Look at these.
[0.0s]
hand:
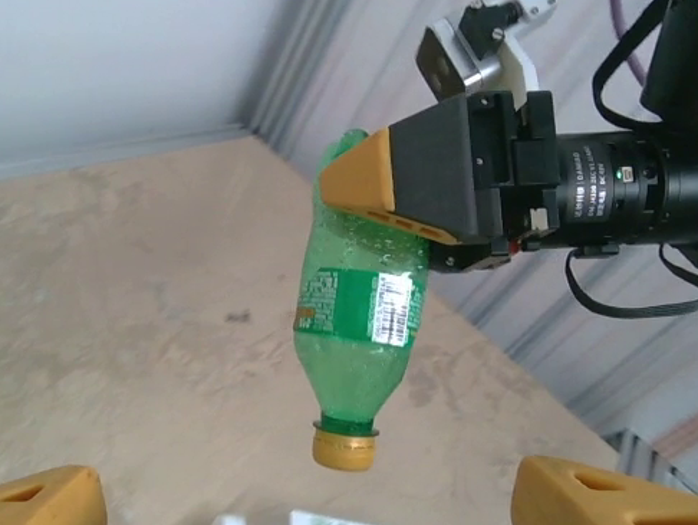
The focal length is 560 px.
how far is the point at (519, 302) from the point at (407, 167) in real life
654 mm.
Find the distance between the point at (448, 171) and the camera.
234 mm.
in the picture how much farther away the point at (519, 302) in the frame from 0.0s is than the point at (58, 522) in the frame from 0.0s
767 mm.
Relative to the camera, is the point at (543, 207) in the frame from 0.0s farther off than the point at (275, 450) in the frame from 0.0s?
Nope.
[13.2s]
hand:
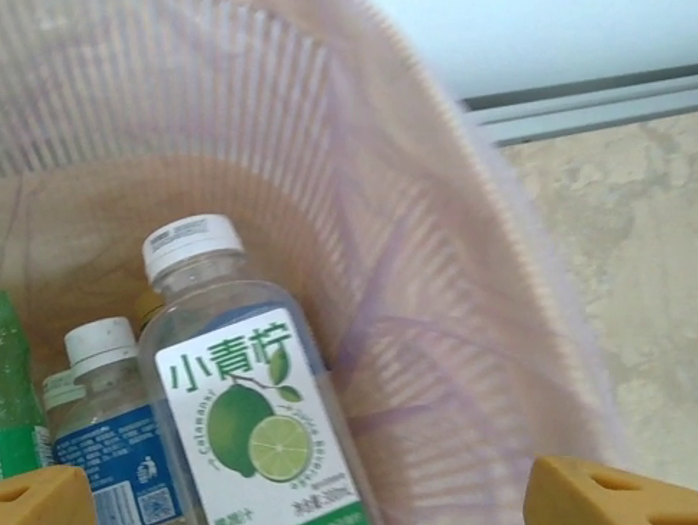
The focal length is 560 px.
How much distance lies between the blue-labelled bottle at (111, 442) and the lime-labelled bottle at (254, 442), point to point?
65 mm.
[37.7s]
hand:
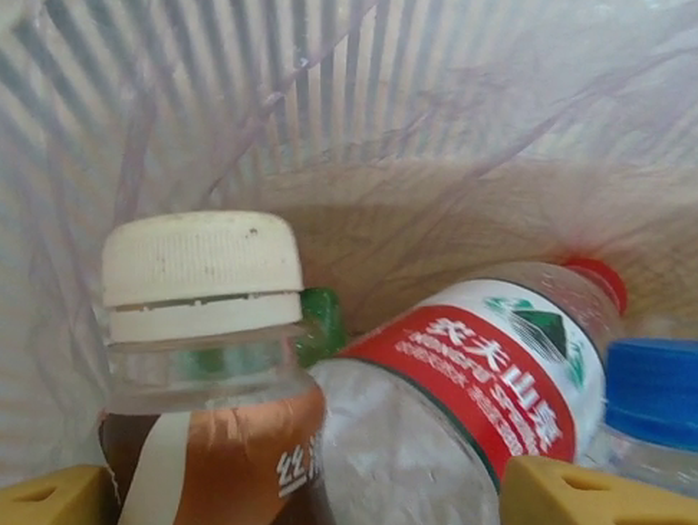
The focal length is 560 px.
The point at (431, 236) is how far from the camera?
205 mm.
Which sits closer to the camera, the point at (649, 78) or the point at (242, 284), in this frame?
The point at (242, 284).
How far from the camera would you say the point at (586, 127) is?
168 mm.
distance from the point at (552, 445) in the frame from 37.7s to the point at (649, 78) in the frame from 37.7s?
94 mm.
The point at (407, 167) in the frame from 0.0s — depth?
234 mm.
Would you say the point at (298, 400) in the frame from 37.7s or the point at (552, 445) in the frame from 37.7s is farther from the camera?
The point at (552, 445) in the frame from 37.7s.
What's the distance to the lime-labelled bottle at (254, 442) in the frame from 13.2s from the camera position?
195 mm.
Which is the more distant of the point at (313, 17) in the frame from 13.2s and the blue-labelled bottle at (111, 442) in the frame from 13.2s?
The blue-labelled bottle at (111, 442) in the frame from 13.2s.
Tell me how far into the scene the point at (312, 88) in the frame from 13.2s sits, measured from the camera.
190 mm.
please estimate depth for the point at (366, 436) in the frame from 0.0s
268 mm.
